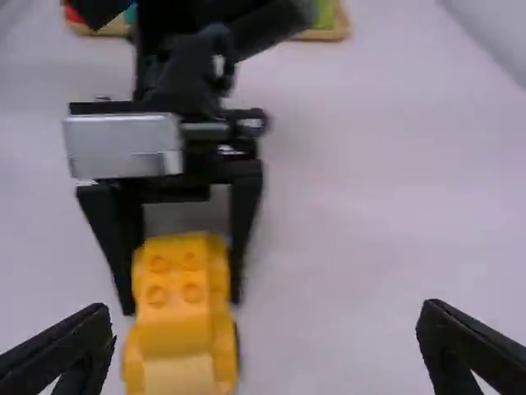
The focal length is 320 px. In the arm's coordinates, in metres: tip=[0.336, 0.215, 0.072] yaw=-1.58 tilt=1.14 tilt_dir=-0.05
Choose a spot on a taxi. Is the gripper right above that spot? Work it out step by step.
Taxi: pixel (174, 316)
Going straight down, the gripper lands at: (250, 387)
Gap right in the image ~ -0.038 m
Gap up in the image ~ 0.021 m
Image right, in the arm's axes = (cos(yaw), sin(yaw)) = (cos(-1.58), sin(-1.58)) = (-0.009, -1.000)
Image up, in the arm's axes = (-sin(yaw), cos(yaw)) = (1.000, -0.009)
Move = gap right * image right + gap up * image up = -0.038 * (-0.009, -1.000) + 0.021 * (1.000, -0.009) = (0.021, 0.038) m
Target = tip + move = (0.336, 0.215) + (0.021, 0.038) = (0.357, 0.253) m
Length of the move = sqrt(0.021**2 + 0.038**2) = 0.043 m
Lined up (within 0.02 m)? 0.043 >= 0.02, so no
